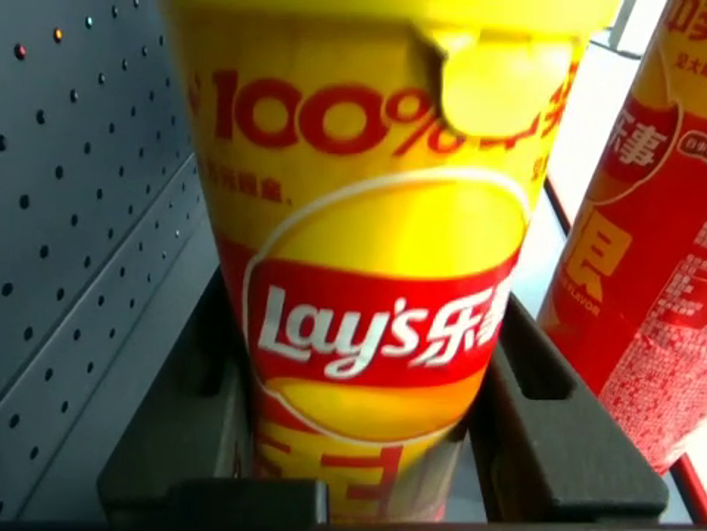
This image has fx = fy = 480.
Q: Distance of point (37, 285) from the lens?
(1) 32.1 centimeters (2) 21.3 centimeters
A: 2
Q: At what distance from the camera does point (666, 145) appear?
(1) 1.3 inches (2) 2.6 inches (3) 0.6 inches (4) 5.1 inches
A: 4
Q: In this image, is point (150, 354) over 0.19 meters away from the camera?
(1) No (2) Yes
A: 2
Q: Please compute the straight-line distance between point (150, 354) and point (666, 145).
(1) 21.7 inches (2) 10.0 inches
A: 2
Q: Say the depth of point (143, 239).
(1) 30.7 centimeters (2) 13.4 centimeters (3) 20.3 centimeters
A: 1
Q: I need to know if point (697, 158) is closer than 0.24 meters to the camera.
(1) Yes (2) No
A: 1
